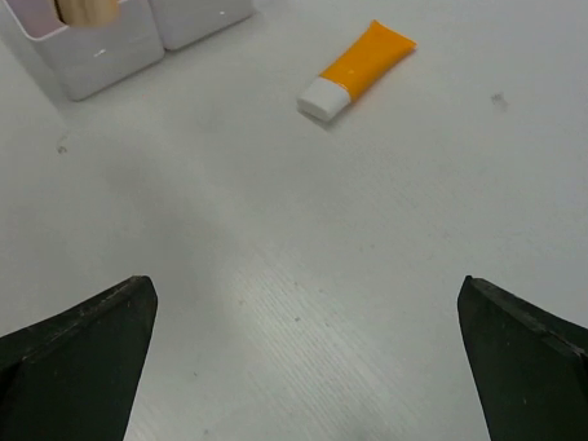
Q1. Does the white cap located at (323, 98) span less than 0.02 m in width?
A1. no

Q2. Horizontal direction for moving the white translucent box located at (93, 57) to the orange tube? (left/right)
A2. right

Q3. Left or right: which way does the white cap located at (323, 98) travel to reach the white translucent box located at (93, 57) in this shot?
A3. left

Q4. Does the orange tube have a width below 0.02 m?
A4. no

